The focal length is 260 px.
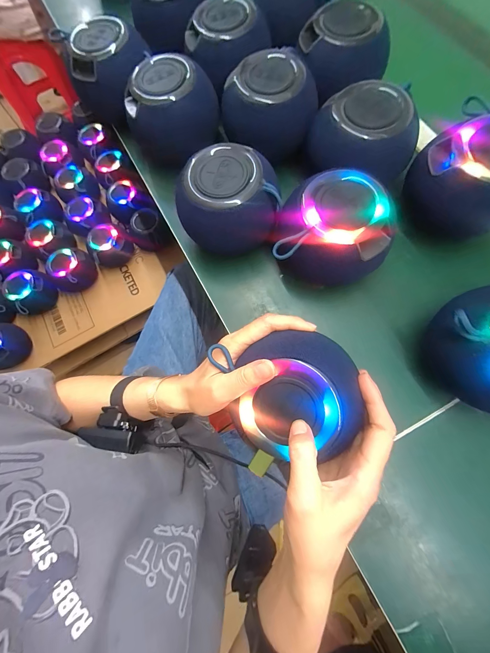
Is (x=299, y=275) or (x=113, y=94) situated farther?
(x=113, y=94)

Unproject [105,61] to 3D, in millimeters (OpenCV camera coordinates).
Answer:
(-204, -387, 383)

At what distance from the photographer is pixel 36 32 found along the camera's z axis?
106.4 centimetres

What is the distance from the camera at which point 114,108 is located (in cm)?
43.8

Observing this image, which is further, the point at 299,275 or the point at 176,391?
the point at 299,275

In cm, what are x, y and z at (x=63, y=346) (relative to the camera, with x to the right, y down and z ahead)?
(-54.8, 5.9, 79.1)

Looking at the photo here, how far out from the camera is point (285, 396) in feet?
0.756

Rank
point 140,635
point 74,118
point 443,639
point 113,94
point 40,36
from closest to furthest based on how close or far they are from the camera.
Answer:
point 140,635, point 443,639, point 113,94, point 74,118, point 40,36

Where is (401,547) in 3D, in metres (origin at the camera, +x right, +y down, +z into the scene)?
(0.167, 0.236, 0.280)

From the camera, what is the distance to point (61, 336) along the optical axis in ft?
2.636

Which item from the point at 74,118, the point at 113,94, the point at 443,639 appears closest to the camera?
the point at 443,639

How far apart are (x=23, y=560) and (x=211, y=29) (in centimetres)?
62.2

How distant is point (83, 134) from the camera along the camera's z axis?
2.978 feet

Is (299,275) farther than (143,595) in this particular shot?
Yes

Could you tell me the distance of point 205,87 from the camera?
0.378 meters

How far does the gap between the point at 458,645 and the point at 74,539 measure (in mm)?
377

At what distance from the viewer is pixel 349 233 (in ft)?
0.897

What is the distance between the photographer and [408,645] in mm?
259

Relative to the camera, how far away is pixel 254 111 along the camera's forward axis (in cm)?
38.8

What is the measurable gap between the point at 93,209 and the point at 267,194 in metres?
0.729

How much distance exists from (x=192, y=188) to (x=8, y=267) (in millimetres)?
814

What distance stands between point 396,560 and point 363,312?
276mm

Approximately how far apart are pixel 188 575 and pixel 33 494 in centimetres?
14.6
